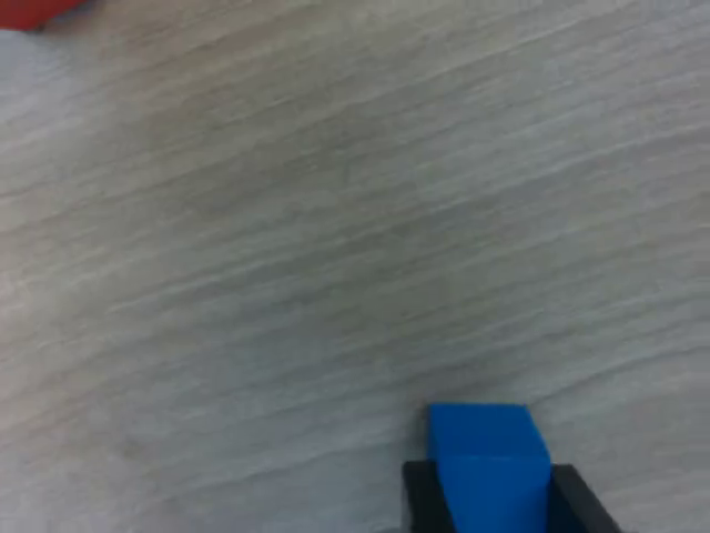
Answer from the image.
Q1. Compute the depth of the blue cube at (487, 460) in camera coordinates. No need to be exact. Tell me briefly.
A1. 15 cm, roughly.

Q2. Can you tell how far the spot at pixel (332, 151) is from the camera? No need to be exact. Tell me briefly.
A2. It's roughly 16 cm from the lens.

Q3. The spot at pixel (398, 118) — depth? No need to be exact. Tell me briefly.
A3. Close to 16 cm.

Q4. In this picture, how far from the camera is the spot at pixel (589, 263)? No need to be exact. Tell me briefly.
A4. 17 cm or so.

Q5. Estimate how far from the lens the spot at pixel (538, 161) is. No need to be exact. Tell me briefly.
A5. Roughly 16 cm from the viewpoint.

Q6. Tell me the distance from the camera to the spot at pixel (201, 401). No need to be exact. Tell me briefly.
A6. 18 cm.

